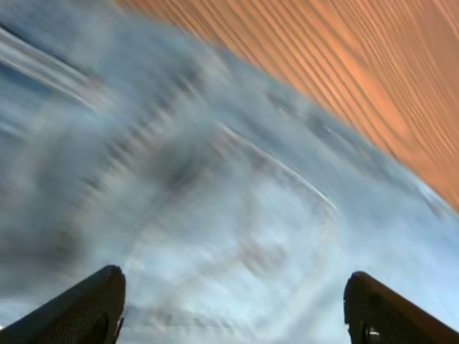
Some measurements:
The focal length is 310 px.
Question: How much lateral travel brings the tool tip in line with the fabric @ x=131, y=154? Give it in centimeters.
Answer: 6.9 centimetres to the left

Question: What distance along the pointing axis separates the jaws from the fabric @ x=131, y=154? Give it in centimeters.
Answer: 11.7 centimetres

